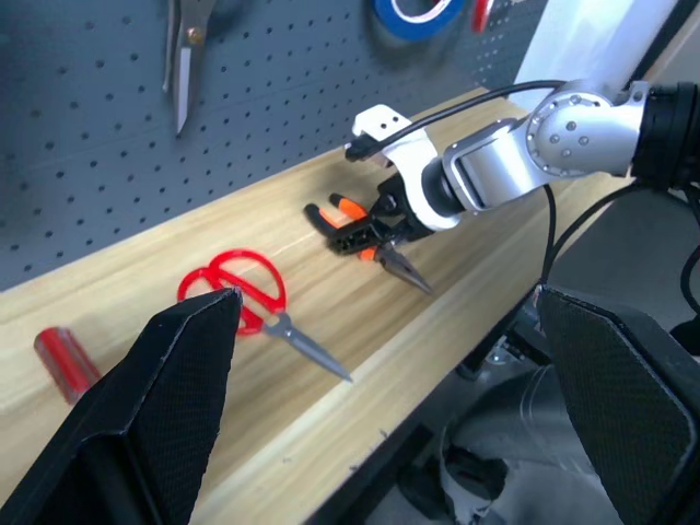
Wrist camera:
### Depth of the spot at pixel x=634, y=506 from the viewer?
6.7 centimeters.

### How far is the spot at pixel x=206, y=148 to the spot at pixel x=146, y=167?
5.8 centimeters.

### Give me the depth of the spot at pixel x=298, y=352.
34.0 centimeters.

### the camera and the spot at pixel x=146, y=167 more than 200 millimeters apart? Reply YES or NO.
YES.

